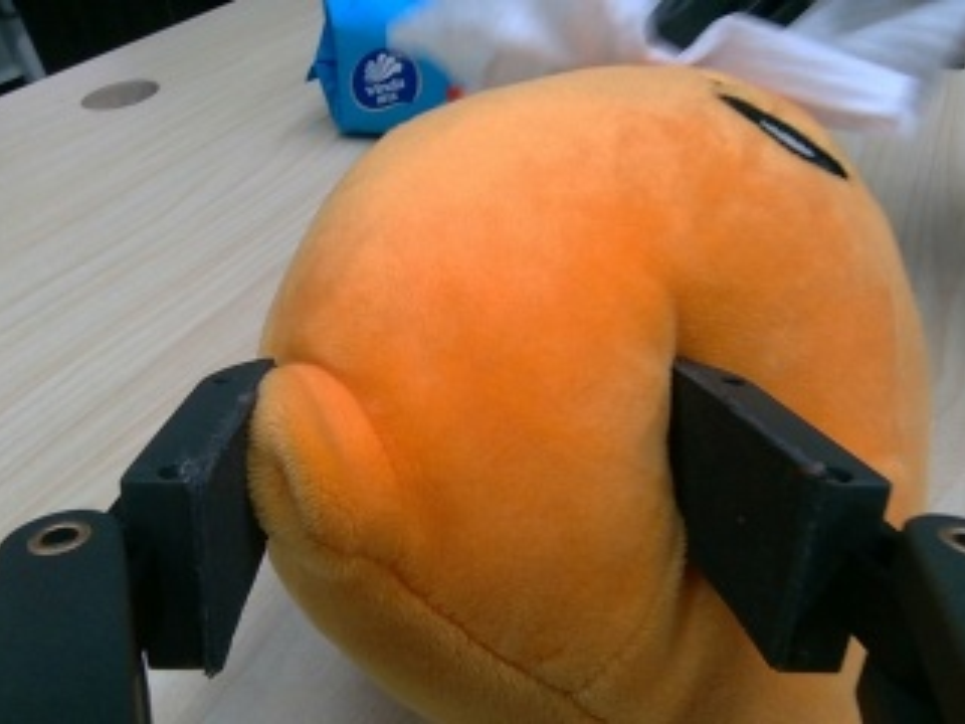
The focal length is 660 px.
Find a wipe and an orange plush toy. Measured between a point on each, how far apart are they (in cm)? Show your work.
Wipe: at (854, 61), depth ≈ 13.3 cm
Orange plush toy: at (616, 218), depth ≈ 8.5 cm
Offset across the image ≈ 7.8 cm
Depth offset = 13.3 - 8.5 = 4.8 cm
Distance = √(offset across the image² + depth offset²) = √(7.8² + 4.8²) = 9.2 cm
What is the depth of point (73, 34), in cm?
179.0
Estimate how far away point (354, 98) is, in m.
0.33
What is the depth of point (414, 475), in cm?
8.0
